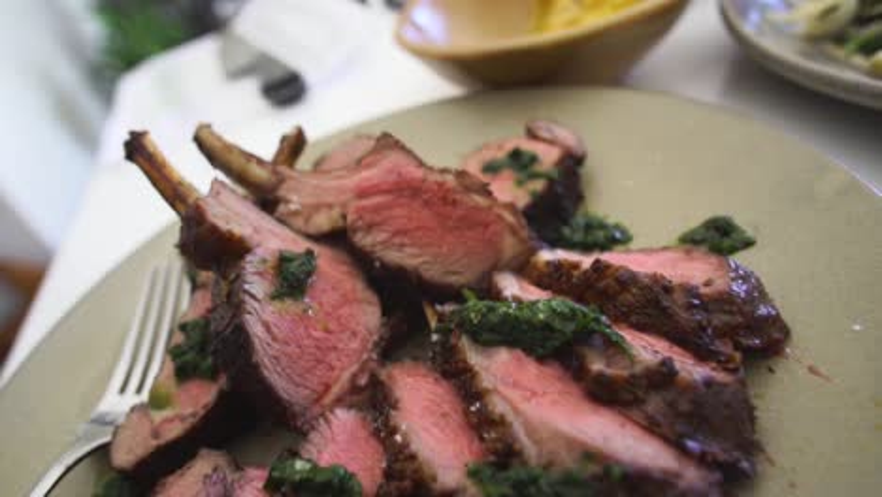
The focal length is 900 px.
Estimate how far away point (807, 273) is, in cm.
25.7
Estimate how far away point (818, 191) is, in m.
0.27
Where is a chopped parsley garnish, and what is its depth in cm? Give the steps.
Location: (532, 324)
Opposite edges: (445, 320), (626, 341)
Apparent span = sqrt((626 - 445)^2 + (341 - 320)^2) = 182 px
Physical span ≈ 4.9 cm
Depth = focal length * physical span / apparent span = 900 * 4.9 / 182 = 24.2 cm
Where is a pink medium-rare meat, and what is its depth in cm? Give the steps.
Location: (389, 209)
Opposite edges: (204, 153), (532, 251)
Apparent span = sqrt((532 - 204)^2 + (251 - 153)^2) = 342 px
Physical span ≈ 11.1 cm
Depth = focal length * physical span / apparent span = 900 * 11.1 / 342 = 29.2 cm
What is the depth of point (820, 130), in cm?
31.8
